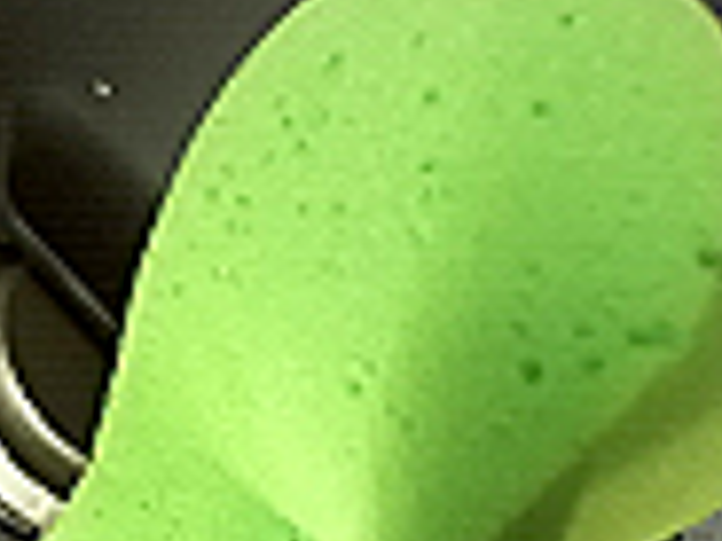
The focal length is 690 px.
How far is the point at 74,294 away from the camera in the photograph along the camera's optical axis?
25.8cm

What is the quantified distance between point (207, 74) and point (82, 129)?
0.211ft

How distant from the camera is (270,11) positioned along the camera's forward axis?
0.253 meters

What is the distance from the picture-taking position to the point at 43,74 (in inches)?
11.35

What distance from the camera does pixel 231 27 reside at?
0.849 feet

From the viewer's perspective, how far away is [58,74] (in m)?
0.285

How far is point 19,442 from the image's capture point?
0.221m

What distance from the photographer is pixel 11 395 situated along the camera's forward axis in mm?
224

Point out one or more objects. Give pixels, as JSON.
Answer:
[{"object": "sponge", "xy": [466, 309]}]

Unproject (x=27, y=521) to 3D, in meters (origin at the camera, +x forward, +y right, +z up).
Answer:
(0.222, -0.115, -0.087)

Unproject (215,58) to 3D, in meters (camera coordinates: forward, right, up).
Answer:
(0.263, -0.057, 0.082)

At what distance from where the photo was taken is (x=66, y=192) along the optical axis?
275 mm
